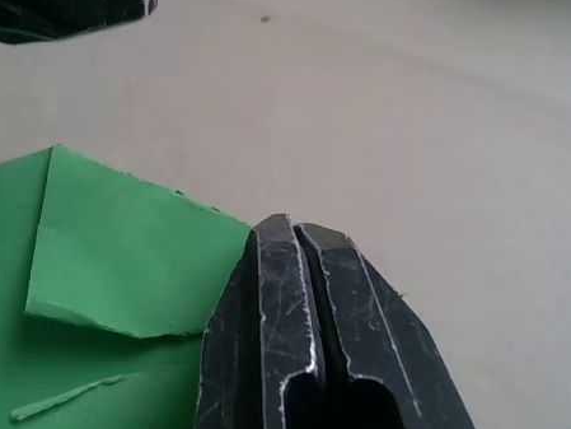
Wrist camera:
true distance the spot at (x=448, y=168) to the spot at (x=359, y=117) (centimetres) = 2.7
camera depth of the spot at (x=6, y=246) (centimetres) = 10.9
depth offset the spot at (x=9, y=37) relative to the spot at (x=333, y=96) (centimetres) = -4.5
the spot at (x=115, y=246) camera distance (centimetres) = 10.6
